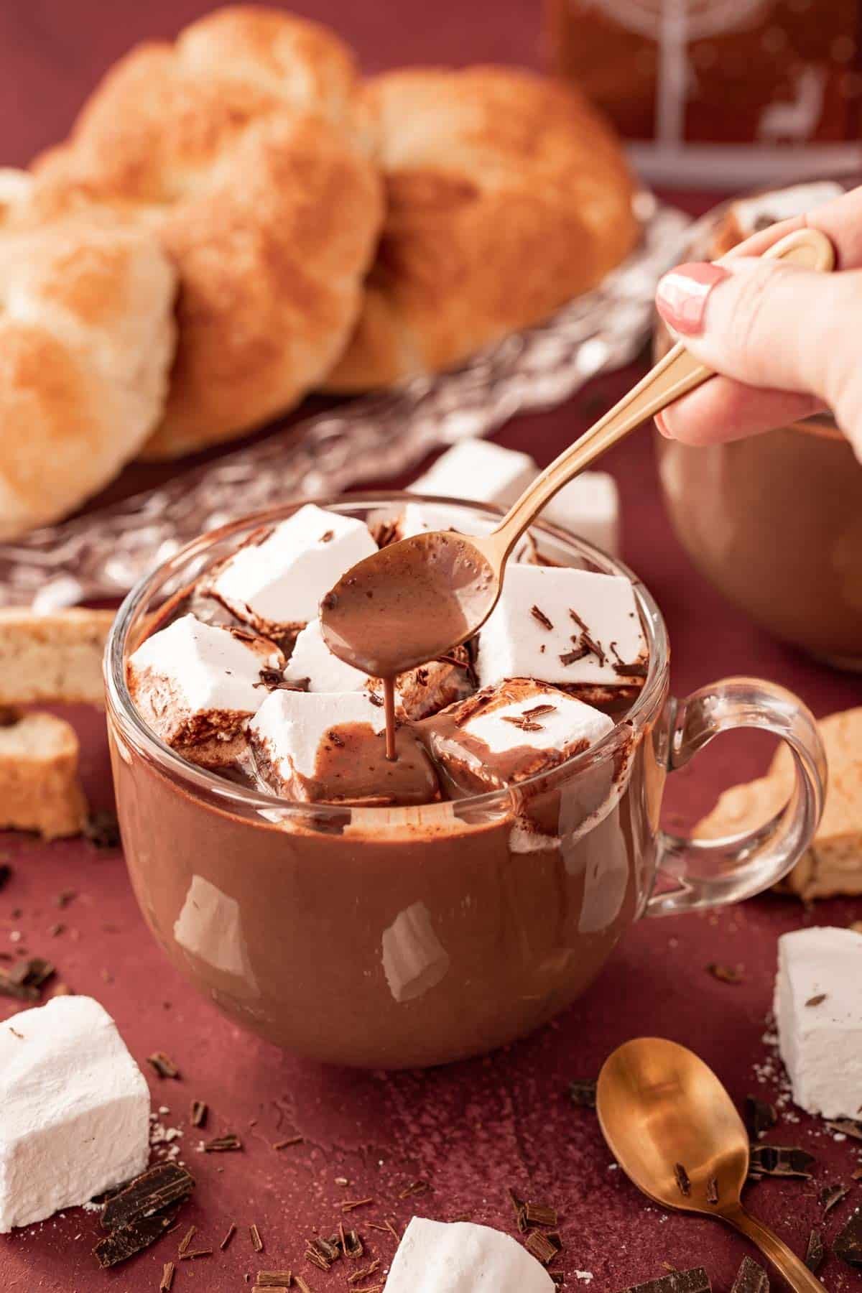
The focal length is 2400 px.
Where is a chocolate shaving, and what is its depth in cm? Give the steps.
Pixel: (149, 1195)
Endpoints: (101, 1221), (190, 1173)
Span in pixels = √((190 − 101)² + (1221 − 1173)²) = 101 px
Physical span ≈ 1.9 cm
Distance from the camera = focal length × physical span / span in pixels = 2400 × 1.9 / 101 = 45.1 cm
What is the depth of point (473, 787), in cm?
42.8
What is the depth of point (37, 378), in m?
0.623
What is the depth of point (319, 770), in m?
0.426
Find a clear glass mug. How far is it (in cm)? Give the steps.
Pixel: (432, 872)
Endpoints: (137, 892), (814, 820)
Span in pixels = √((814 − 137)² + (892 − 820)²) = 681 px
Physical span ≈ 12.6 cm
Distance from the camera = focal length × physical span / span in pixels = 2400 × 12.6 / 681 = 44.4 cm
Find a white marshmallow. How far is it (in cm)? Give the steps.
Pixel: (292, 568)
Endpoints: (226, 605), (363, 524)
Span in pixels = √((363 − 226)² + (605 − 524)²) = 159 px
Physical span ≈ 3.1 cm
Distance from the camera = focal length × physical span / span in pixels = 2400 × 3.1 / 159 = 46.8 cm
